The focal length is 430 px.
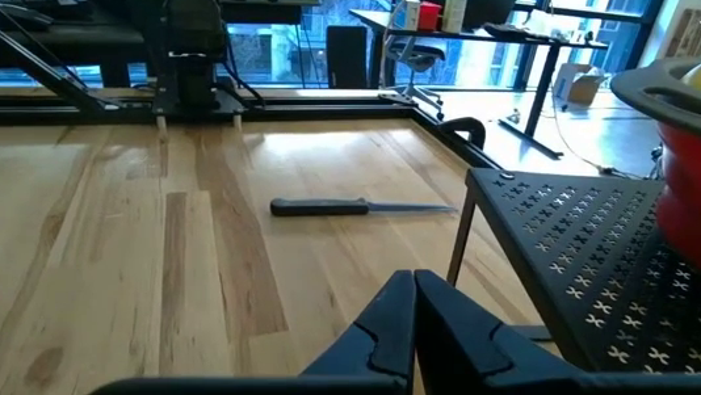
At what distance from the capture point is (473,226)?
0.47 meters

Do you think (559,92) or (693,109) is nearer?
(693,109)

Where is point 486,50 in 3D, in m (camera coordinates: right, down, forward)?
(1.259, -1.357, 3.898)

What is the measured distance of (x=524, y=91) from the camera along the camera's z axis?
411.8 centimetres

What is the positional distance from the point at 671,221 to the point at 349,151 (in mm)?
476

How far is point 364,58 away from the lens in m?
3.27

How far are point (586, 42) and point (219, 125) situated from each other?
2.84 meters

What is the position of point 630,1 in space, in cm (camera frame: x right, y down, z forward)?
(302.2, -211.3, 443.2)

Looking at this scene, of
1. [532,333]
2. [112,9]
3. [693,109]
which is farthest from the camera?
[112,9]

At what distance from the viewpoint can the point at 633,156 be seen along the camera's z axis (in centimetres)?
334.6

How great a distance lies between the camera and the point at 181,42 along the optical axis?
2.007 feet

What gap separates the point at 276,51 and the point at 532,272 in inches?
142.17

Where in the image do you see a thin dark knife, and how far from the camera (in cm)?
(359,207), 47.5 cm

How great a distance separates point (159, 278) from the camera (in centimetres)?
35.9

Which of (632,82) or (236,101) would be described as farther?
(236,101)

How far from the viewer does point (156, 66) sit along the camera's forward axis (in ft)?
2.98

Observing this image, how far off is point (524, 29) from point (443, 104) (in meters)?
1.12

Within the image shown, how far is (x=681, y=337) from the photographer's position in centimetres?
14.8
